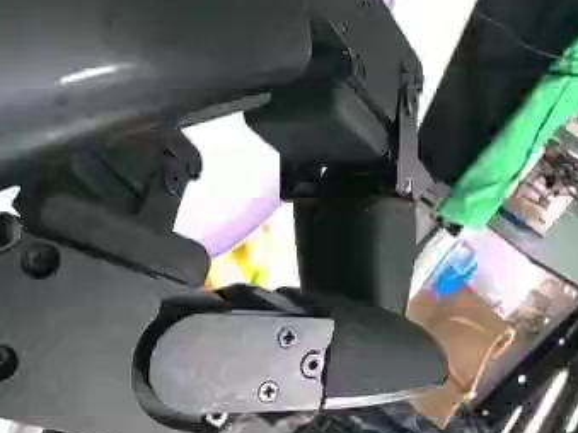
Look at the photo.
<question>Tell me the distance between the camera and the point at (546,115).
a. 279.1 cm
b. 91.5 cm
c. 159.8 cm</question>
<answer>b. 91.5 cm</answer>
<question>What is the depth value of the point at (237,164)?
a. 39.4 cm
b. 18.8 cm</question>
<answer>a. 39.4 cm</answer>
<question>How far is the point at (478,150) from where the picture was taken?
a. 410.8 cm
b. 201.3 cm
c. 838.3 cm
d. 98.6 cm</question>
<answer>d. 98.6 cm</answer>
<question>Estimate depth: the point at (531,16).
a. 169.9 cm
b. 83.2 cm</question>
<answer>b. 83.2 cm</answer>
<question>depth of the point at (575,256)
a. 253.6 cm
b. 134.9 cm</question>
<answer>b. 134.9 cm</answer>
